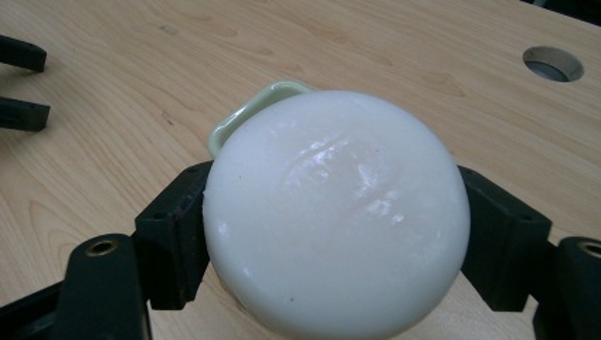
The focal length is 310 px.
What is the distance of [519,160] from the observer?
22.2cm

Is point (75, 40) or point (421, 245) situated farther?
point (75, 40)

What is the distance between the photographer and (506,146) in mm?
229

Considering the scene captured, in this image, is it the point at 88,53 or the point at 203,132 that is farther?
the point at 88,53

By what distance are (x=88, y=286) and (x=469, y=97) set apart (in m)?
0.28

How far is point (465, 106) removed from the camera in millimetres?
252

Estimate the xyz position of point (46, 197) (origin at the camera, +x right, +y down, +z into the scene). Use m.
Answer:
(-0.178, 0.019, 0.215)

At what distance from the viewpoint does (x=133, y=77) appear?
28.0 centimetres

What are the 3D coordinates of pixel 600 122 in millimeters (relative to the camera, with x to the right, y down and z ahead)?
(236, -38, 240)

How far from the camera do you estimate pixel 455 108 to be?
25.1cm

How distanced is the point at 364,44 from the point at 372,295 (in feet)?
0.92

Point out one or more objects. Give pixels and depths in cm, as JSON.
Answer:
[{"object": "round white soap bar", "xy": [333, 213], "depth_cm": 7.0}]

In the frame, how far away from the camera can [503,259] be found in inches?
2.78

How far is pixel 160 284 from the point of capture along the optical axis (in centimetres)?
6.9

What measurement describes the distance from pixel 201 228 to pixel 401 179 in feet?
0.17

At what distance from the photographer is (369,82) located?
269 millimetres

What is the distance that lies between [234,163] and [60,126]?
25.1cm

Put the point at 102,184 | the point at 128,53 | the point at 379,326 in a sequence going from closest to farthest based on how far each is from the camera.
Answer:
the point at 379,326, the point at 102,184, the point at 128,53
